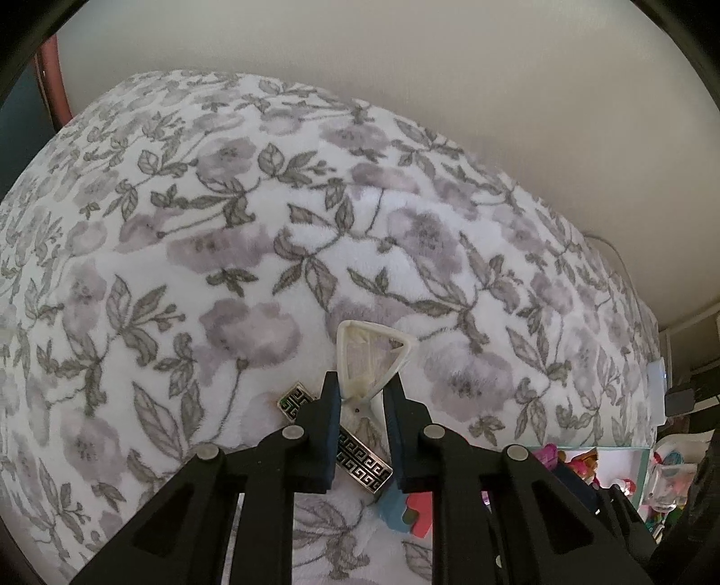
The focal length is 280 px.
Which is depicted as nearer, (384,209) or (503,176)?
(384,209)

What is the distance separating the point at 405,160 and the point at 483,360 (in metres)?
0.214

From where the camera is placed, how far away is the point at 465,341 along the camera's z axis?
0.187 metres

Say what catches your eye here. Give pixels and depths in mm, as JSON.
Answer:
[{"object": "floral blanket", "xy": [225, 225], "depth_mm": 193}]

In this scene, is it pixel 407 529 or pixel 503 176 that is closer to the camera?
pixel 407 529

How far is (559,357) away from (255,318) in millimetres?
271

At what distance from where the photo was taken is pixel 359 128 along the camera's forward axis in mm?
268

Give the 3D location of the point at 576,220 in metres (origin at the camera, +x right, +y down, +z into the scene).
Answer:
(0.345, -0.141, 0.322)

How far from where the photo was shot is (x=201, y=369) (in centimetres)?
15.5

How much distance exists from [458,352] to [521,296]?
102mm

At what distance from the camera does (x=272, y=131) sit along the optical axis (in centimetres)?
24.3

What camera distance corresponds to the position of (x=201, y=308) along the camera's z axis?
167 mm

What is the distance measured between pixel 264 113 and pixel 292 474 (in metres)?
0.349

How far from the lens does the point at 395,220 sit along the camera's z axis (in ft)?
0.736

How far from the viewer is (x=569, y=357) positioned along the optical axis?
220mm

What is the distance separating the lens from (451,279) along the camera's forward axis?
21.6 centimetres

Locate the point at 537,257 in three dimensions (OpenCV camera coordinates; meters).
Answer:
(0.197, -0.057, 0.255)

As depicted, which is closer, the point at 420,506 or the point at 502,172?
the point at 420,506
